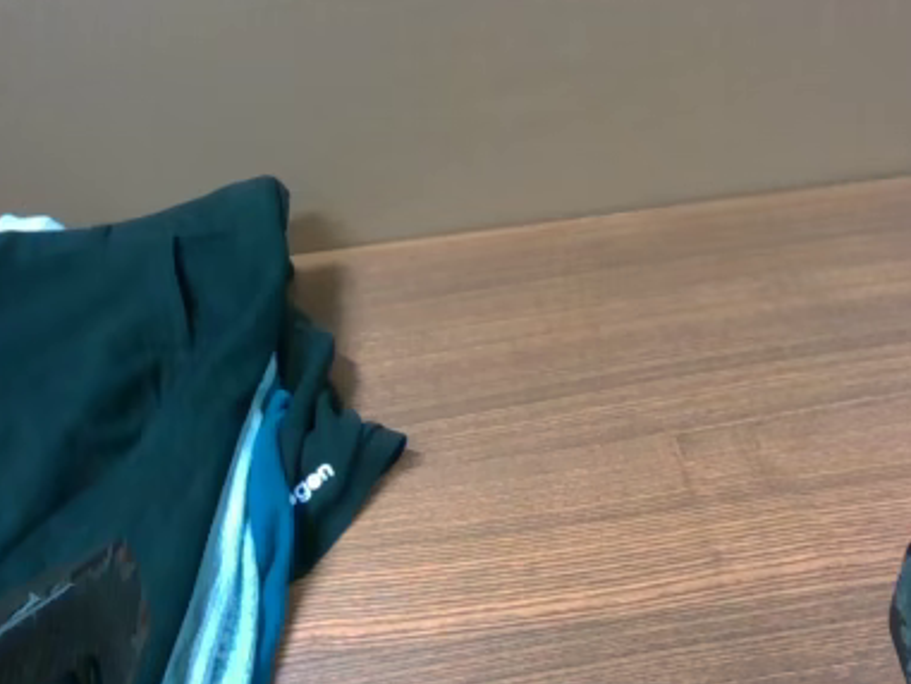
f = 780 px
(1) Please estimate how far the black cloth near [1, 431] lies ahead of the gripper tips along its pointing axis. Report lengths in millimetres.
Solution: 217
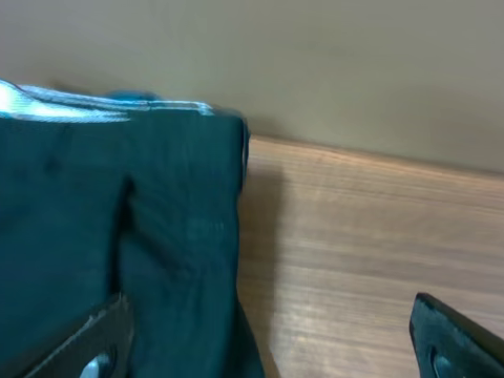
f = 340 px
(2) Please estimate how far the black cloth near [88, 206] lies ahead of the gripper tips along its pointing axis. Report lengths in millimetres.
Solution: 99
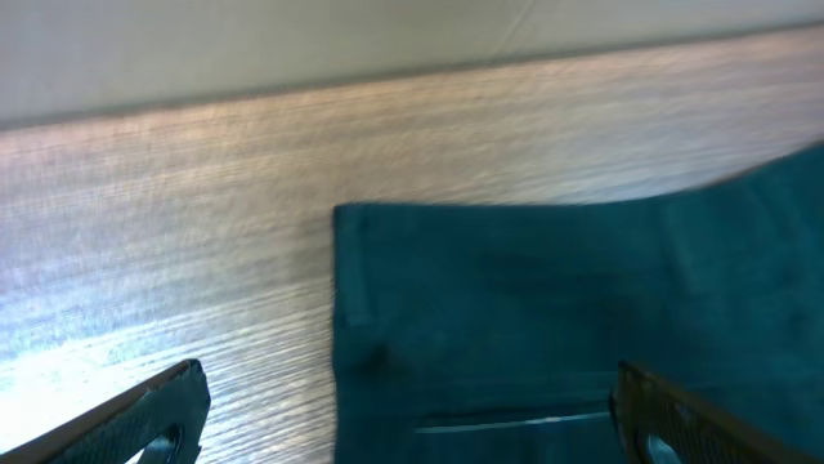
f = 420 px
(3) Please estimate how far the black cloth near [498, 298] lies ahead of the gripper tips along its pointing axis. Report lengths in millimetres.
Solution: 94
